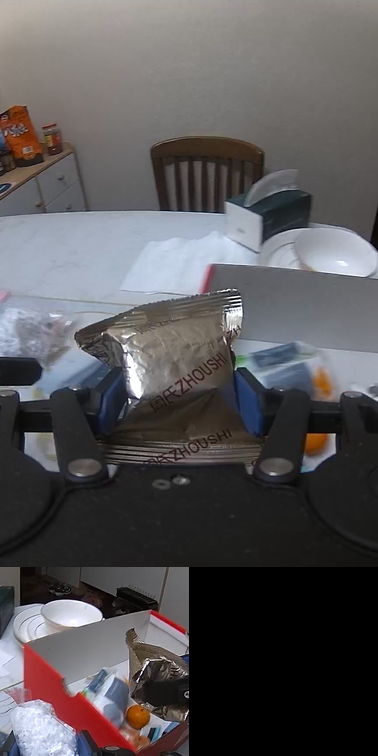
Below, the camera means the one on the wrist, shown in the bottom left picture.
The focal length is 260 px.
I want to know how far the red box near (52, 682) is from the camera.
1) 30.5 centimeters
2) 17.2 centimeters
1
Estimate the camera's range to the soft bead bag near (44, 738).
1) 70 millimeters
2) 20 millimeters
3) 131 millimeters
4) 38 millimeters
3
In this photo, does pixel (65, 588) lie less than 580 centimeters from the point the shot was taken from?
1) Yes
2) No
1
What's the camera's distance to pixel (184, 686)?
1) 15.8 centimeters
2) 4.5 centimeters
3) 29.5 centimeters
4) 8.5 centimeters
1
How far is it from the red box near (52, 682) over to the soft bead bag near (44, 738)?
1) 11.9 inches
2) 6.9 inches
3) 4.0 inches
2
